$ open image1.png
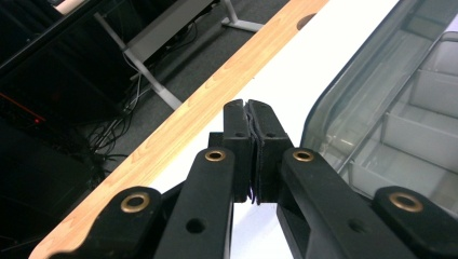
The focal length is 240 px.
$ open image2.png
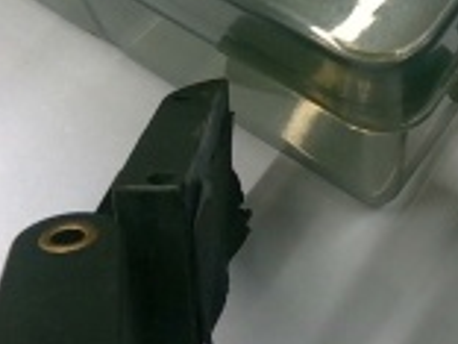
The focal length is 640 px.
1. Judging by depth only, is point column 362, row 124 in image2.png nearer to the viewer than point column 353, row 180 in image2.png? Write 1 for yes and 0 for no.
1
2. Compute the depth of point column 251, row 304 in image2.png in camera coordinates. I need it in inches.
Point column 251, row 304 in image2.png sits about 4.1 in away.
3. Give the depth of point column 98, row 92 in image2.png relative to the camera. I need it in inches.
Its depth is about 5.1 in.
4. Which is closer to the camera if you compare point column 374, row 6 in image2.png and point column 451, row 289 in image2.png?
Point column 374, row 6 in image2.png is nearer.
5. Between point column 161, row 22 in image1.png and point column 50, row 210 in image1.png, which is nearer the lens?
Point column 50, row 210 in image1.png sits closer.
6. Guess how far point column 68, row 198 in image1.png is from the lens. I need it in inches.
Depth: 46.8 in.
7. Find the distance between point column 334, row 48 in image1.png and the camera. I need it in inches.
About 11.6 in from the camera.
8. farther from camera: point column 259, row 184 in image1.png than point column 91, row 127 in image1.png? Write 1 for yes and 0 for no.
0
